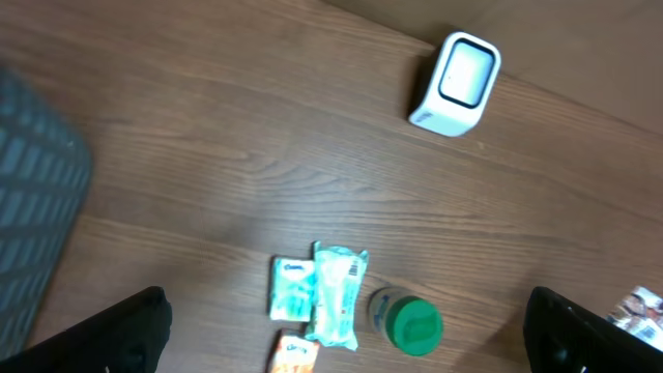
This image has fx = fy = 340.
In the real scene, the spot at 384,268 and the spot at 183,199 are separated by 11.3 in, point to point.
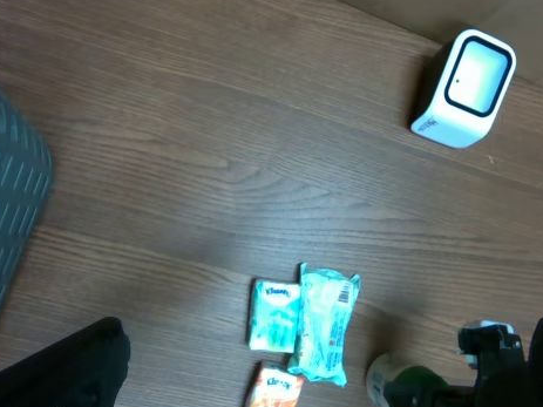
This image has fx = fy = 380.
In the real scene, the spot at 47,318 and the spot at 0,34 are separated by 12.0 in, point to point.
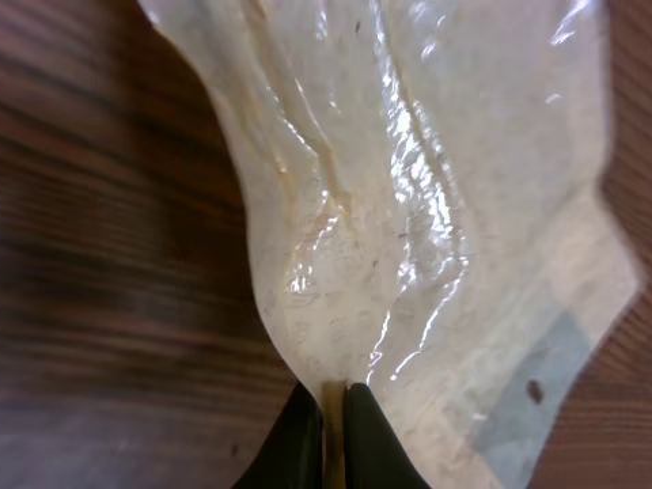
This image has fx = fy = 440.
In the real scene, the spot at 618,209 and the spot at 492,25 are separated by 4.4 in, point to point.
